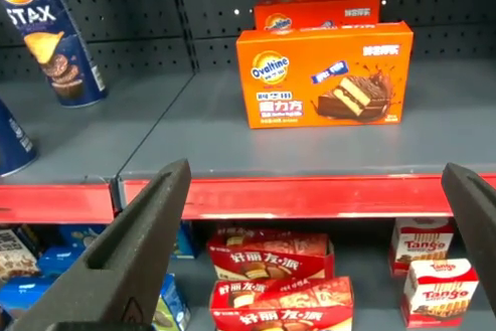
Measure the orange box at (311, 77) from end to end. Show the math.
True size ≈ 17.6 cm
Endpoints: (241, 81), (407, 72)
Size in the image = √((407 - 241)² + (81 - 72)²) = 166 px
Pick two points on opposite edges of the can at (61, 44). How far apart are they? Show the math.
True size ≈ 6.5 cm
Endpoints: (36, 59), (80, 33)
Size in the image = √((80 - 36)² + (59 - 33)²) = 51 px
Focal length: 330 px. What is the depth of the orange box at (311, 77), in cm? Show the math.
Distance from the camera = focal length · true size / size in the image = 330 · 17.6 / 166 = 35.0 cm
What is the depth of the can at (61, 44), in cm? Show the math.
Distance from the camera = focal length · true size / size in the image = 330 · 6.5 / 51 = 42.1 cm
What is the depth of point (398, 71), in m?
0.342
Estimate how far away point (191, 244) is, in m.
0.737
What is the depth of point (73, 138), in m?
0.415
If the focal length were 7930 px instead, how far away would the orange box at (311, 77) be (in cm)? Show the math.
Distance from the camera = focal length · true size / size in the image = 7930 · 17.6 / 166 = 840.8 cm
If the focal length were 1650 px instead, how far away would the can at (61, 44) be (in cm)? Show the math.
Distance from the camera = focal length · true size / size in the image = 1650 · 6.5 / 51 = 210.3 cm
